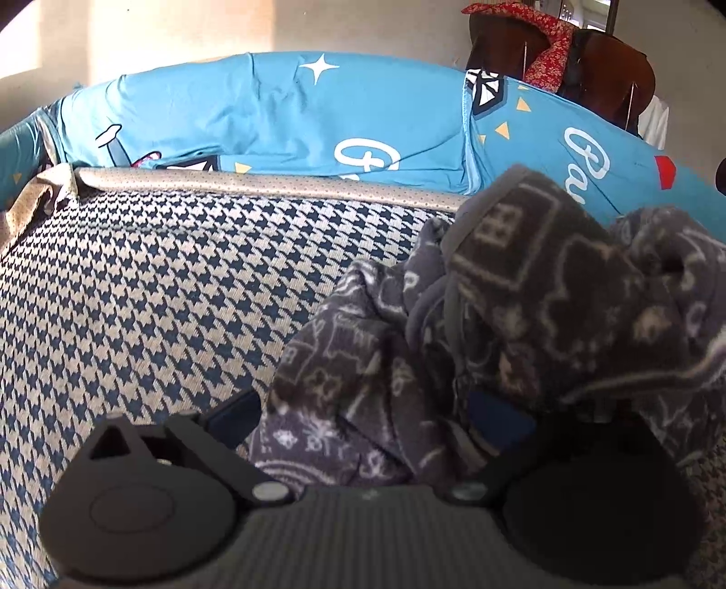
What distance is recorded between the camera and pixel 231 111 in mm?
345

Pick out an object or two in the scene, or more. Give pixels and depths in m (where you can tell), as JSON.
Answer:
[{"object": "dark grey fleece garment", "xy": [522, 290]}, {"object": "houndstooth cover", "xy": [159, 281], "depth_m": 0.264}, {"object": "long blue cushion", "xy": [272, 118], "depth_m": 0.352}, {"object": "wooden chair", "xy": [604, 68], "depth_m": 0.695}]

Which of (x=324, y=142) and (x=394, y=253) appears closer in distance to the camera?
(x=394, y=253)

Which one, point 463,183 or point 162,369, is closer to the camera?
point 162,369

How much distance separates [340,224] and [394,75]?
0.201 m

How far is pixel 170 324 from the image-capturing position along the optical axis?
0.779 feet

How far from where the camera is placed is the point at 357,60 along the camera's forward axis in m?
0.326

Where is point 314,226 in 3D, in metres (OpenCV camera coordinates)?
(-0.056, -0.087, 0.332)

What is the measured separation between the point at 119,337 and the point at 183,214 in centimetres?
17.2

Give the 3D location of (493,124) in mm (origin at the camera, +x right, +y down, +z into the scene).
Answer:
(151, -228, 344)

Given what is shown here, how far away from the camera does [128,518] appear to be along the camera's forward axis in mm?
42

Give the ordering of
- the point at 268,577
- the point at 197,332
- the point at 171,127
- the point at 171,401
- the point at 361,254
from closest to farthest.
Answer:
the point at 268,577, the point at 171,401, the point at 197,332, the point at 361,254, the point at 171,127

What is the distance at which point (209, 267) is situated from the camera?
28.1 cm

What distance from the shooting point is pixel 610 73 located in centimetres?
68.9

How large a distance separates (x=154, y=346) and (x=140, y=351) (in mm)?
13

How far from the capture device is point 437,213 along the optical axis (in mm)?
364

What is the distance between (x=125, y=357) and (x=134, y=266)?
0.110 m

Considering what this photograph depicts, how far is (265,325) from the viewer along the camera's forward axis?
0.249 m
